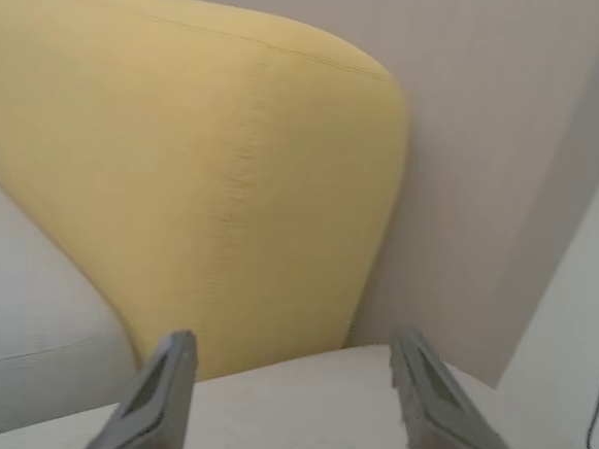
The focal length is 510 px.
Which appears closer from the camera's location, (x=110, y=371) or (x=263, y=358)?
(x=110, y=371)

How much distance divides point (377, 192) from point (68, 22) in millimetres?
505

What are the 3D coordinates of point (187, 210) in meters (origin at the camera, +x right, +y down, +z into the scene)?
(-0.118, -0.014, 0.534)

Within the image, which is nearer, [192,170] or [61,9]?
[192,170]

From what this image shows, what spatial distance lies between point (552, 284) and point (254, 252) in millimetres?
551

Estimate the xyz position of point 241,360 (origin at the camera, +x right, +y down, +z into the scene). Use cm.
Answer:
(-7.0, 16.7, 59.9)

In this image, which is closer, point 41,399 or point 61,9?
point 41,399

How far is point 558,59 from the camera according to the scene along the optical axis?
23.50 inches

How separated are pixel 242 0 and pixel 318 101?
1.677ft

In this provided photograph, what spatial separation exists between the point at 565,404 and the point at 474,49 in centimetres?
58.0

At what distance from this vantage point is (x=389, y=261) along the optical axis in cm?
73.9

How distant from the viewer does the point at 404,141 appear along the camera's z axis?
66.4 cm

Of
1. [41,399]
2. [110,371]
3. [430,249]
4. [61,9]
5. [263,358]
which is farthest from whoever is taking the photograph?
[61,9]

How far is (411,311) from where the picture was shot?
71.9cm

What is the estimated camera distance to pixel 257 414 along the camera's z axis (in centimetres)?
39.8

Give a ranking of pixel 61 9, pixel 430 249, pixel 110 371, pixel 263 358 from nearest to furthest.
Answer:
pixel 110 371
pixel 263 358
pixel 430 249
pixel 61 9

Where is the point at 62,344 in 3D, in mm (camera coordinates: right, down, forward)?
(-238, 120, 488)

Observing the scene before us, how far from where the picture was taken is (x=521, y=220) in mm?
622

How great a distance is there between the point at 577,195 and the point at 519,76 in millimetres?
208

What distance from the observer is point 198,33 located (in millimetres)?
575

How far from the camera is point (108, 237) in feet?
2.115

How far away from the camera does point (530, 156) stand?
61.5cm

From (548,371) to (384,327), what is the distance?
32.3cm
